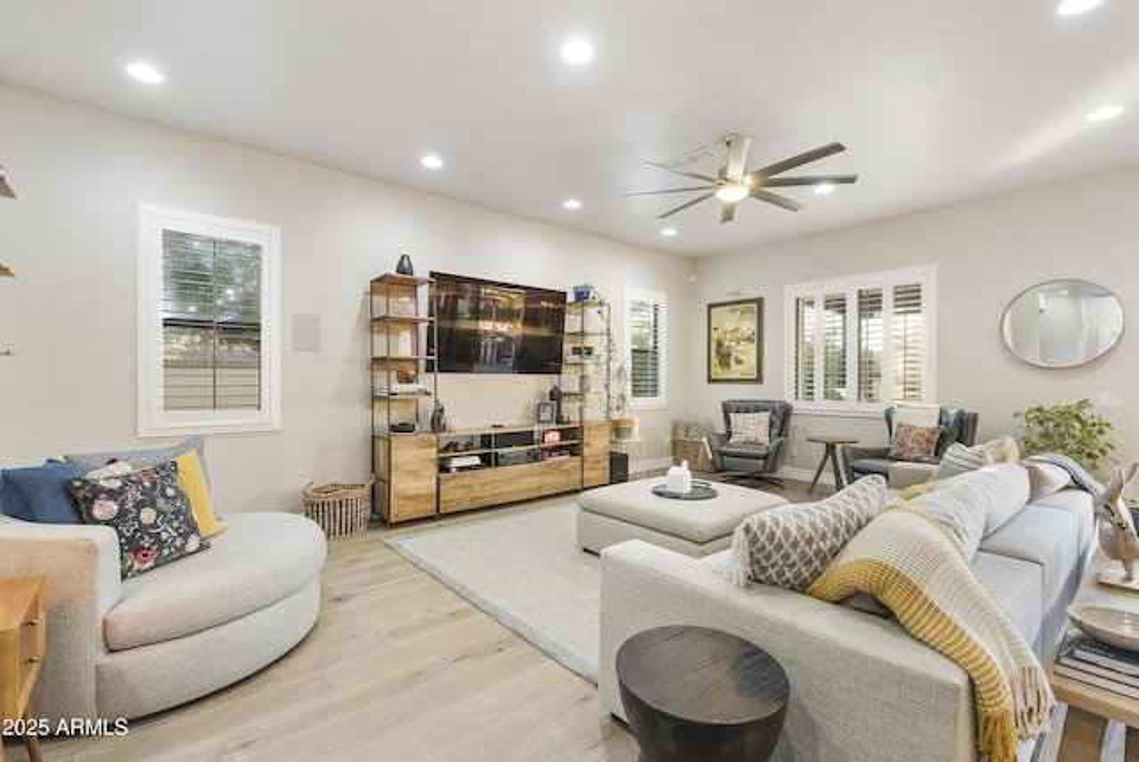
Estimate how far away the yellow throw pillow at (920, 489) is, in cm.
227.8
